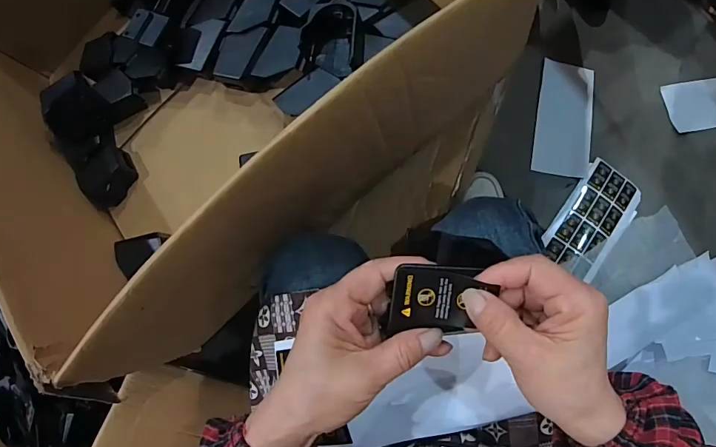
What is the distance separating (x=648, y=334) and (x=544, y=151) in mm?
393

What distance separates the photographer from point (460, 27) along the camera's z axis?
0.30 metres

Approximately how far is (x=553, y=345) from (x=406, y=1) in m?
0.47

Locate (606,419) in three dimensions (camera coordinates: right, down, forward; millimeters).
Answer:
(131, 108, 204)

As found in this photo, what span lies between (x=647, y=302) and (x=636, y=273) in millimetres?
61

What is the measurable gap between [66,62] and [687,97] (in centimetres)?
122.7

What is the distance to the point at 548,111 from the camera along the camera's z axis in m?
0.79

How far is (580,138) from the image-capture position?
2.527 ft

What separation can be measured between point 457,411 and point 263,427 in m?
0.18

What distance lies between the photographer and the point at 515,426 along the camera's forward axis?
35.4 centimetres

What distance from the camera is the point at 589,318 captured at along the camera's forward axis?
202 mm

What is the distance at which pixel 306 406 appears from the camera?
227mm

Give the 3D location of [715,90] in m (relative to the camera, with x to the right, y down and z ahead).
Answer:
(0.765, -0.305, 0.738)

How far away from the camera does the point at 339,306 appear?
23.6 centimetres

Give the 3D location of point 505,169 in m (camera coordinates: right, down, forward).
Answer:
(0.265, -0.099, 0.789)

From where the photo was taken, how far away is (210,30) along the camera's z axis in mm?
562

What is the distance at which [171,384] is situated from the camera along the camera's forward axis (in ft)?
2.09
